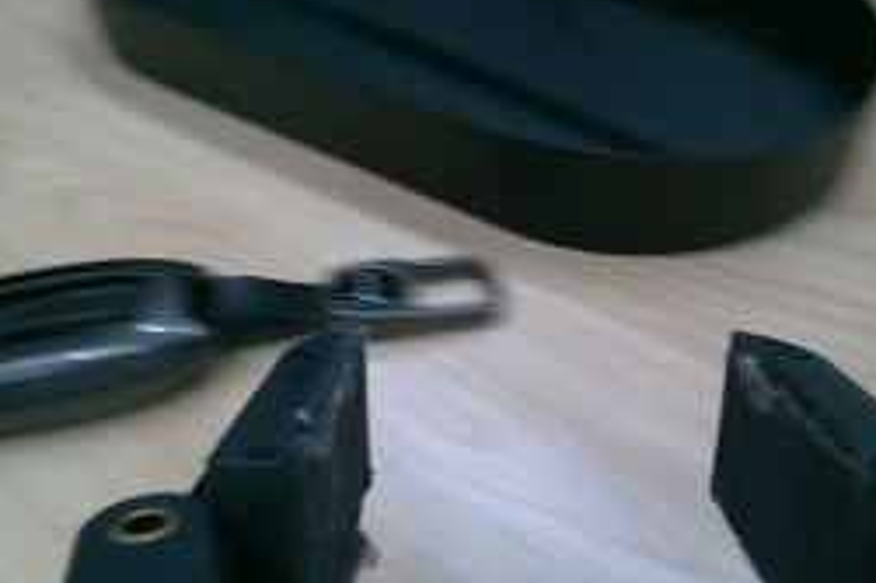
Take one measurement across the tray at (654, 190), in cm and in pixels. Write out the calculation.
Actual size ≈ 21.3 cm
Edges: (200, 99), (867, 99)
Apparent size = 867 - 200 = 667 px
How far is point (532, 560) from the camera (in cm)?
14.4
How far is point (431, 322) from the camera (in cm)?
18.5
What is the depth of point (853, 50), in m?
0.24
